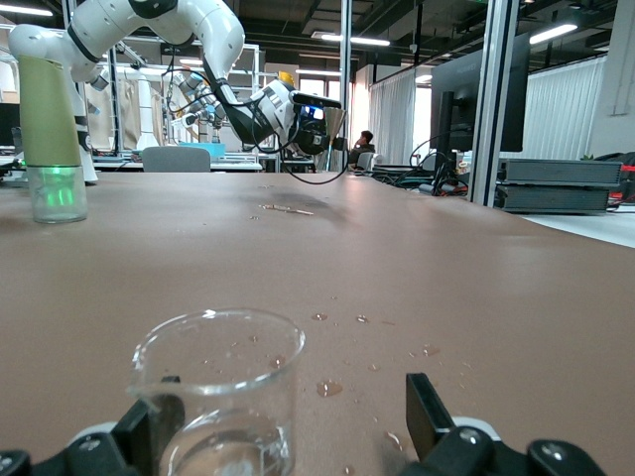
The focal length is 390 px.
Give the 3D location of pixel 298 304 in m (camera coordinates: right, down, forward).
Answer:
(-0.017, 0.052, 0.303)

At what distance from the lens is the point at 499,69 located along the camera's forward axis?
0.725 metres

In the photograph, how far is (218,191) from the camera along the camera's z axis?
102.6cm

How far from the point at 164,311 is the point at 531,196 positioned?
0.828 meters

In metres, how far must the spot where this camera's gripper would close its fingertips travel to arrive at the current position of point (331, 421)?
0.030

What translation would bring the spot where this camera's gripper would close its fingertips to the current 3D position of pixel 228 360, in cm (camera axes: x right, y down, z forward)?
(-4.1, 0.9, 5.4)

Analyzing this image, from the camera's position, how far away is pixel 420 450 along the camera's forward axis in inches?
5.14

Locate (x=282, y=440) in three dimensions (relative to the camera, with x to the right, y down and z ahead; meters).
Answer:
(-0.016, 0.085, 0.161)

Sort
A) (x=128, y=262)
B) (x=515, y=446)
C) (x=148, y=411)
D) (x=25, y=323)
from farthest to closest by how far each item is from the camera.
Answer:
1. (x=128, y=262)
2. (x=25, y=323)
3. (x=515, y=446)
4. (x=148, y=411)

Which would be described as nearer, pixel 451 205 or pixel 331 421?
pixel 331 421

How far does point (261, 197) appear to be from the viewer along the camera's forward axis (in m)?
0.933

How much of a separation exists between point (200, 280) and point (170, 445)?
221 millimetres

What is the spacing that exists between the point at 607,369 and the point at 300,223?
460 mm

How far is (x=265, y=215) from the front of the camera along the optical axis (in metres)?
0.689

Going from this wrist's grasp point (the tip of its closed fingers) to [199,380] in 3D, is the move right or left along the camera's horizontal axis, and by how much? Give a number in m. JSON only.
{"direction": "left", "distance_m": 0.052}

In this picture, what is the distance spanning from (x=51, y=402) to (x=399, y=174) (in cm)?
144.6

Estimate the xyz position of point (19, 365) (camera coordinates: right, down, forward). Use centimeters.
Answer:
(-16.6, 6.9, 21.0)

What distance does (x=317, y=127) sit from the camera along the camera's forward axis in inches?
30.34

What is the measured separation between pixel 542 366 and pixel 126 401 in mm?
227

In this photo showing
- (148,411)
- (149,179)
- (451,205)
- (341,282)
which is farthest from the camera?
(149,179)

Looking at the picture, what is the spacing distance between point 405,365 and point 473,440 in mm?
122

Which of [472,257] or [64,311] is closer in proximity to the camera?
[64,311]

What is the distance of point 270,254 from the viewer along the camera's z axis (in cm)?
44.4

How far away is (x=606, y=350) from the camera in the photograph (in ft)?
0.800

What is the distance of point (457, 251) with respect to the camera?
18.73 inches

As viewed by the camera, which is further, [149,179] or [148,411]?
[149,179]

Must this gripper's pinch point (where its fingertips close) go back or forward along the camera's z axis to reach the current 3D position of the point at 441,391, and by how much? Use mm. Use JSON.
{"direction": "forward", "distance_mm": 35}
